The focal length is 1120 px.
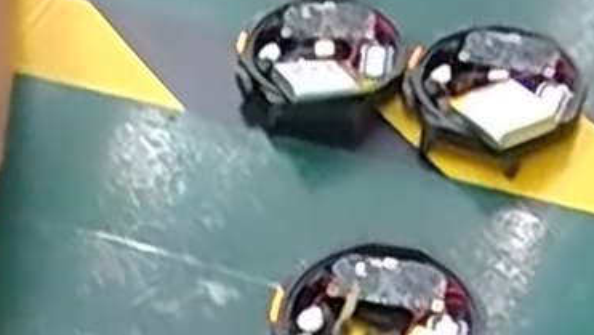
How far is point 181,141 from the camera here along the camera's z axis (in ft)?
1.046

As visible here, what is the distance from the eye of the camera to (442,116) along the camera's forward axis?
1.013 feet

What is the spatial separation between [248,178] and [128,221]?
0.035 meters

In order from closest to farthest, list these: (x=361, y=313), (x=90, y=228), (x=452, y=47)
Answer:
1. (x=361, y=313)
2. (x=90, y=228)
3. (x=452, y=47)

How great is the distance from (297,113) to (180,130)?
0.114 ft

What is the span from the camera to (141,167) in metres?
0.315

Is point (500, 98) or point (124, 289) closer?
point (124, 289)

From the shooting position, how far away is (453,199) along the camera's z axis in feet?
0.994

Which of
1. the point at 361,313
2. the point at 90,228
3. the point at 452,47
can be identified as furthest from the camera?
the point at 452,47

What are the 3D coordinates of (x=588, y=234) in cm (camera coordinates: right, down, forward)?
(7.6, 1.8, 29.3)

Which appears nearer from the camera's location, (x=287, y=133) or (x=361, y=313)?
(x=361, y=313)

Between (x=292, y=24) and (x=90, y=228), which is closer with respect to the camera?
(x=90, y=228)

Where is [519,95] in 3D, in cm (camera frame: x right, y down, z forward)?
(6.3, -2.0, 31.7)

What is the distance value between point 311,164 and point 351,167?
11 millimetres

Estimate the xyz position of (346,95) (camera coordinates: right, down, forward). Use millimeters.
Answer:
(14, -20, 311)

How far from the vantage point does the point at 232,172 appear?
0.311m

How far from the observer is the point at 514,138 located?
0.969ft

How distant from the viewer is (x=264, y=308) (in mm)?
274

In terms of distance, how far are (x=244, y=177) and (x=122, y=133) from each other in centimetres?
4.0

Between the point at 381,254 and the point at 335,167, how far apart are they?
43 millimetres

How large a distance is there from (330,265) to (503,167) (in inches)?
2.35

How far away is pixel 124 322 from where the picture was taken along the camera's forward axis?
0.273 m

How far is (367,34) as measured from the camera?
0.338 metres
